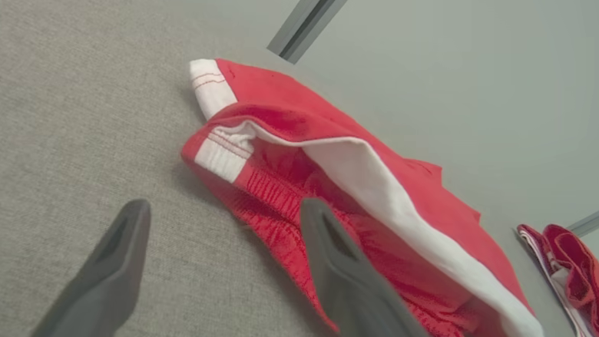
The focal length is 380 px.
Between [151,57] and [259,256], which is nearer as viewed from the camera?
[259,256]

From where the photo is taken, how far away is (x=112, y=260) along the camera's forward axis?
0.247ft

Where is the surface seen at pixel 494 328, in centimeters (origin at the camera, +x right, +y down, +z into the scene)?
(10.6, 8.9, 23.0)

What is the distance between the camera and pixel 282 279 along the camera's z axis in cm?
19.7

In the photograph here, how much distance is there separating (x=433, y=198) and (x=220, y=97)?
0.133 metres

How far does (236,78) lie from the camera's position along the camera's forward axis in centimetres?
24.6

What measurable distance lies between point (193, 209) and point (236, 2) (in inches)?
22.01

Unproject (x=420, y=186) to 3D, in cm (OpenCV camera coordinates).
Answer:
(6.3, 1.0, 21.4)

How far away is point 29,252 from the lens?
0.125 metres

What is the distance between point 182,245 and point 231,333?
43 millimetres

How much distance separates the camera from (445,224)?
0.205 m

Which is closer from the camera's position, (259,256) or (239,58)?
(259,256)

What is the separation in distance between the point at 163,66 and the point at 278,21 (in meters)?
0.484

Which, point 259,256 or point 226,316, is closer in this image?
point 226,316

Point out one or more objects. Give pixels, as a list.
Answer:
- garment [293,104]

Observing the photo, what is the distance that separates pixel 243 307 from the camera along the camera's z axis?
17.2 centimetres

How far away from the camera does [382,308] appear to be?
0.239ft

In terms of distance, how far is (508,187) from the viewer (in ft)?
3.529
